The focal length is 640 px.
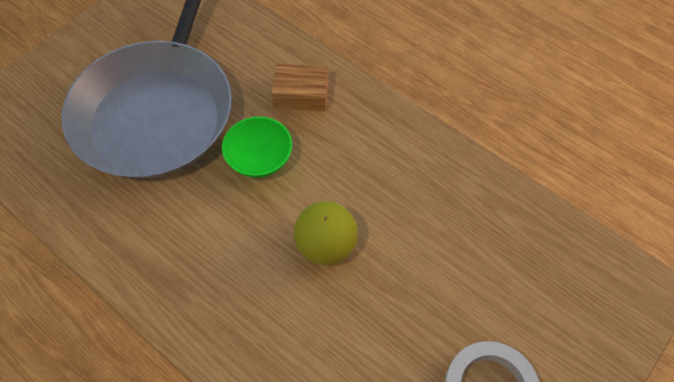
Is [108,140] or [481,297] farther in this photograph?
[108,140]

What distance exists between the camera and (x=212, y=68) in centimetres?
95.4

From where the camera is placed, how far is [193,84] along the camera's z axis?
98.1 centimetres

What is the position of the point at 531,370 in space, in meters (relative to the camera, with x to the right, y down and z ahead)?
(0.229, 0.211, 0.749)

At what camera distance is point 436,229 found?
86.6 centimetres

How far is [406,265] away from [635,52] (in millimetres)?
1353

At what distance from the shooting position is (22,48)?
72.47 inches

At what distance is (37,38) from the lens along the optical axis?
6.101 feet

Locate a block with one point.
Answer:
[300, 87]

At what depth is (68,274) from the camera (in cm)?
150.3

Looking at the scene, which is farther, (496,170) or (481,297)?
(496,170)

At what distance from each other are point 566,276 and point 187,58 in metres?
0.631

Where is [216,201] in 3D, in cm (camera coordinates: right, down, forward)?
(-16.7, 1.5, 88.6)

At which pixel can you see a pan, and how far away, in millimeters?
(149, 103), 963 millimeters

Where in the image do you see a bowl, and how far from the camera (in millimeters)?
(257,147), 925 millimeters

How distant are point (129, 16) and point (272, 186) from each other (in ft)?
1.341

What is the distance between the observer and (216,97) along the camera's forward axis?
3.139 feet

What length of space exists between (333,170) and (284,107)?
0.129 metres

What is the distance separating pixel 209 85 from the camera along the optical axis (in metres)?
0.969

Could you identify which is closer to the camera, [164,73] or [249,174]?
[249,174]
